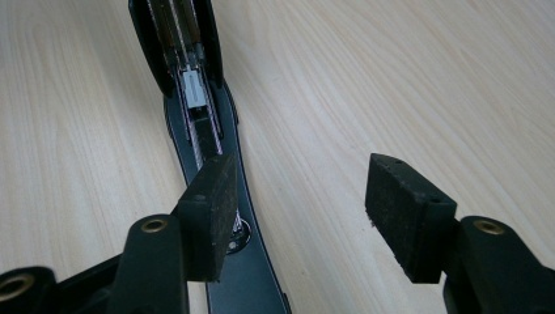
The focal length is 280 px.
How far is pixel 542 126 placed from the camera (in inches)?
9.98

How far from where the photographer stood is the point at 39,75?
9.12 inches

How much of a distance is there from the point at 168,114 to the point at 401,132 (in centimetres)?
19.0

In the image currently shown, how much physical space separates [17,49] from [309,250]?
0.291m

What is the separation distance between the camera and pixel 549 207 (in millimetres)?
226

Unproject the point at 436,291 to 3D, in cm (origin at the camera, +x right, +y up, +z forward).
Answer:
(11.2, -9.3, 19.7)

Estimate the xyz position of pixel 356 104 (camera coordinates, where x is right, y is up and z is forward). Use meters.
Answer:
(0.070, 0.047, 0.246)

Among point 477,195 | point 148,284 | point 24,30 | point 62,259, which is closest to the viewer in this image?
point 148,284

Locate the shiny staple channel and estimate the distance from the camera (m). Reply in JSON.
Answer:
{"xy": [191, 85], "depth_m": 0.190}

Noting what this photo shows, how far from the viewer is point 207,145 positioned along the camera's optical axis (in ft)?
0.654

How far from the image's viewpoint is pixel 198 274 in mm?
73

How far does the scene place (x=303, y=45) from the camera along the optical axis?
265 millimetres

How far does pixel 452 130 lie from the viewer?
0.245 m

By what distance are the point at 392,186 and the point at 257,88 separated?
7.12 inches

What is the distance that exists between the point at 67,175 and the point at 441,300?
28.0 cm

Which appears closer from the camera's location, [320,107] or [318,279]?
[318,279]

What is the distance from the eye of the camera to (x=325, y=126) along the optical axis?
0.236 metres

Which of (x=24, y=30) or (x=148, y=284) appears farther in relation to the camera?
(x=24, y=30)
